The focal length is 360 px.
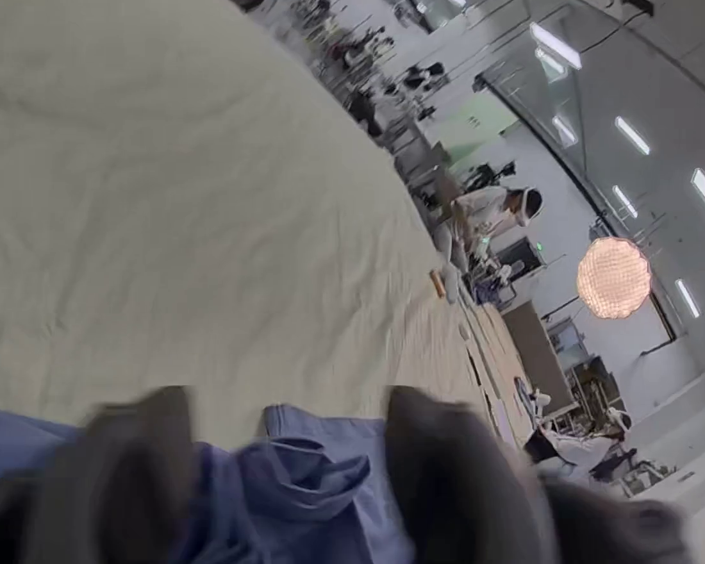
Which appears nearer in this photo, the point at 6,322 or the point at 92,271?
the point at 6,322

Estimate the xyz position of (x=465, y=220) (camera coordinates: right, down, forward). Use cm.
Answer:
(75.7, -39.0, 232.8)

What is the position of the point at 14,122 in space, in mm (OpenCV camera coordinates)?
(-198, -89, 134)

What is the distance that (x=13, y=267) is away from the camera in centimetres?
12.1

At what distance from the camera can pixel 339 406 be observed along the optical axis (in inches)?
12.51

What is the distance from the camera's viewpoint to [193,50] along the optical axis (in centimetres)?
37.9

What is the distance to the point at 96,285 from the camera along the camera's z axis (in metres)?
0.162

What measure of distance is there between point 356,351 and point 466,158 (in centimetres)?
548.2

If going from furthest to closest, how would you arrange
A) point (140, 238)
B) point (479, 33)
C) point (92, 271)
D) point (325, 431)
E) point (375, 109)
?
point (479, 33) → point (375, 109) → point (325, 431) → point (140, 238) → point (92, 271)

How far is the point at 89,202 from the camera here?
6.87 inches

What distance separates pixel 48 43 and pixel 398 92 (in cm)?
531.8

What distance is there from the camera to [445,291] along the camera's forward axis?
935mm

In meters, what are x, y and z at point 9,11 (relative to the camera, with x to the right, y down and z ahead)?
(-0.257, -0.202, 0.132)

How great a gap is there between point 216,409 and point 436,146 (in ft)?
18.362

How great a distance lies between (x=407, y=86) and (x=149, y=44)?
203.34 inches

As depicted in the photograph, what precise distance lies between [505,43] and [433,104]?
2.164 metres

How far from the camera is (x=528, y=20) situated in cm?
582.8

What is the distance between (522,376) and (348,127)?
8.952 feet

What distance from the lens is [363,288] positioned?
19.02 inches

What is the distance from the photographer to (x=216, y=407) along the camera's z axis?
20.3 centimetres

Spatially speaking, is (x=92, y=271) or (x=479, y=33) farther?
(x=479, y=33)

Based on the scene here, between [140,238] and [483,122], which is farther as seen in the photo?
[483,122]

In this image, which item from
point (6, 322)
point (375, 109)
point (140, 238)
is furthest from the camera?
point (375, 109)
